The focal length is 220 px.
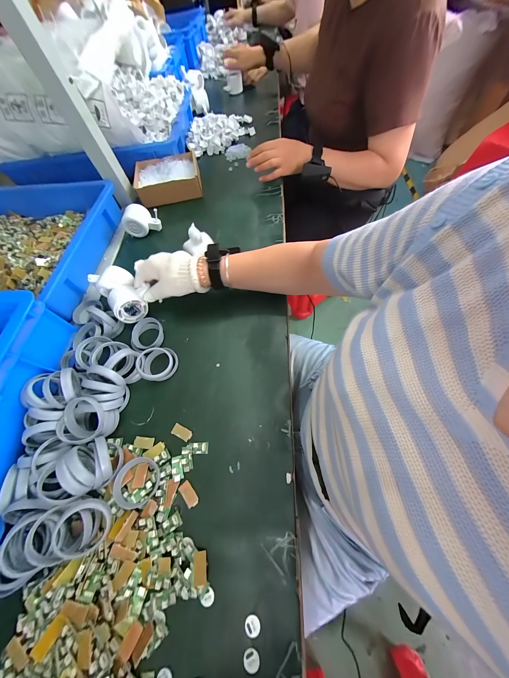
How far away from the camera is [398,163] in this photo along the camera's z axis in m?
0.57

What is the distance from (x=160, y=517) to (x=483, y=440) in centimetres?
35.6

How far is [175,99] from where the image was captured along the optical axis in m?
0.69

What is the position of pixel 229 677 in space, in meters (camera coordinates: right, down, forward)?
(-0.026, 0.366, 0.236)

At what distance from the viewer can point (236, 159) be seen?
2.241 ft

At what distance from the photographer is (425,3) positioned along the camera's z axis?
40.9cm

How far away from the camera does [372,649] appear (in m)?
0.71

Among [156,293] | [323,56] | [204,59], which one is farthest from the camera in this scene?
[204,59]

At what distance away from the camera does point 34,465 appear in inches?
11.70

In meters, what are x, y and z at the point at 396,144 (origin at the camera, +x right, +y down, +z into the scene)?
(0.347, -0.477, 0.535)

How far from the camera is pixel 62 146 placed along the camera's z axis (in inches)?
24.18

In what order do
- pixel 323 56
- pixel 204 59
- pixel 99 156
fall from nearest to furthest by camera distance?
1. pixel 99 156
2. pixel 323 56
3. pixel 204 59

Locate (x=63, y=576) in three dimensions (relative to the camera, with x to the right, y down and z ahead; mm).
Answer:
(-236, 294, 271)

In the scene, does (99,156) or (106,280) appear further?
(99,156)

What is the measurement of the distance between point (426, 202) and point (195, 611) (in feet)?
1.66

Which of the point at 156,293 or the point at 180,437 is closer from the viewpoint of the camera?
the point at 180,437

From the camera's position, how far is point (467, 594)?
13.5 centimetres

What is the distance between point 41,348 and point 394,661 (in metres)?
1.32

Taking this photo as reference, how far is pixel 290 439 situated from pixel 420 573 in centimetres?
17.9

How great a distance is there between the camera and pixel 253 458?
0.32 meters

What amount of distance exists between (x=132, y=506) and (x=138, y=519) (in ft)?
0.08

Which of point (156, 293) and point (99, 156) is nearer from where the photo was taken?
point (156, 293)

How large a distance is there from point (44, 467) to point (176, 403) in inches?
7.19
